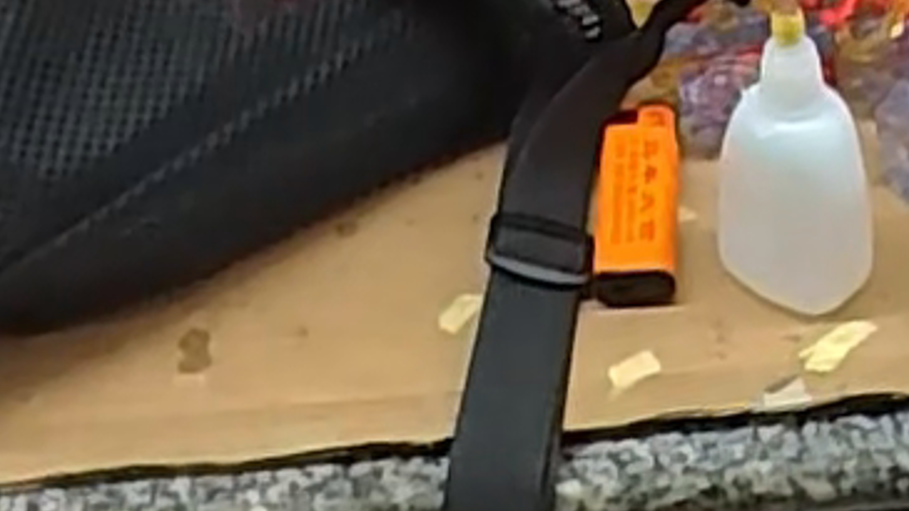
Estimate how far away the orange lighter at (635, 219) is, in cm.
47.6
